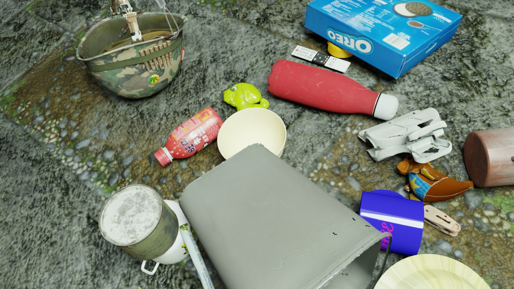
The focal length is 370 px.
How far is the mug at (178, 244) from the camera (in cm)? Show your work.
Opposite edges: (177, 202), (151, 275)
Actual size across the view ≈ 12.5 cm
Apparent size = sqrt((177 - 151)^2 + (275 - 202)^2) = 77 px
Distance = focal length * actual size / apparent size = 370 * 12.5 / 77 = 60.1 cm
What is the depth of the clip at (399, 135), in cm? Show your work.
Opposite edges: (368, 153), (446, 123)
Actual size across the view ≈ 13.7 cm
Apparent size = sqrt((446 - 368)^2 + (153 - 123)^2) = 84 px
Distance = focal length * actual size / apparent size = 370 * 13.7 / 84 = 60.3 cm
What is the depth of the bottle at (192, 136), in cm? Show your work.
Opposite edges: (158, 161), (220, 117)
Actual size across the view ≈ 14.3 cm
Apparent size = sqrt((220 - 158)^2 + (161 - 117)^2) = 76 px
Distance = focal length * actual size / apparent size = 370 * 14.3 / 76 = 69.6 cm
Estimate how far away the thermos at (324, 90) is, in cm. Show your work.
Opposite edges: (269, 74), (397, 109)
Actual size across the view ≈ 24.7 cm
Apparent size = sqrt((397 - 269)^2 + (109 - 74)^2) = 133 px
Distance = focal length * actual size / apparent size = 370 * 24.7 / 133 = 68.7 cm
